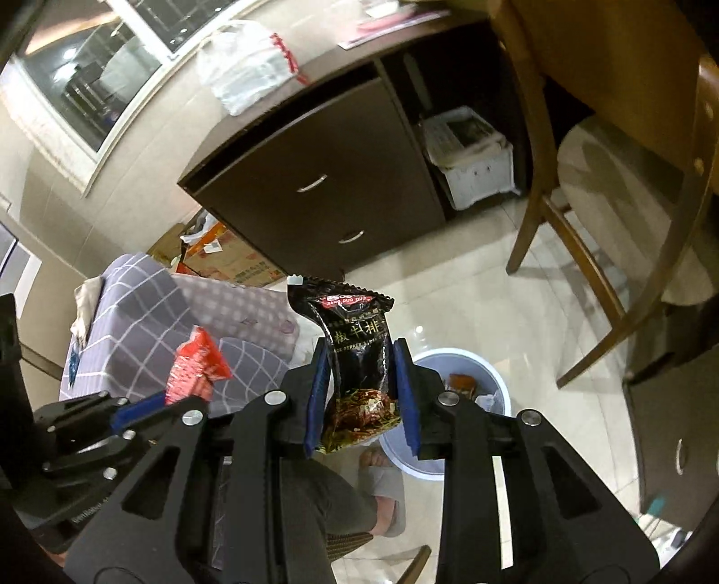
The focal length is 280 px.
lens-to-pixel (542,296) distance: 667 mm
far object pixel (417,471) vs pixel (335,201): pixel (335,201)
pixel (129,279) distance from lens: 243 mm
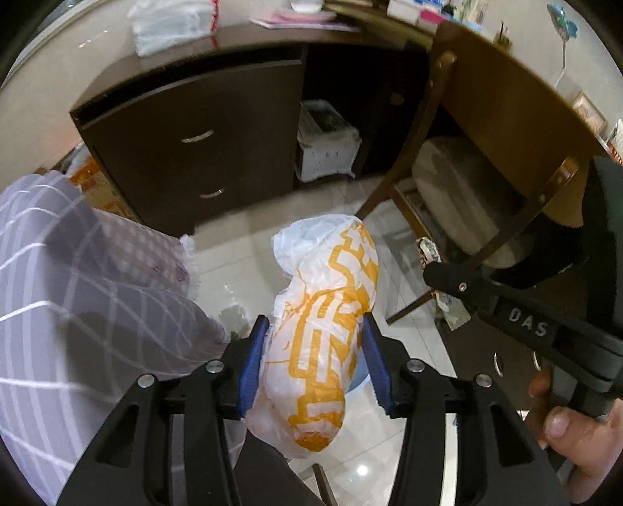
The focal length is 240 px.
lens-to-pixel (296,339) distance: 92 mm
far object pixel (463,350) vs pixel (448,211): pixel (463,350)
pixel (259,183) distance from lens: 782 mm
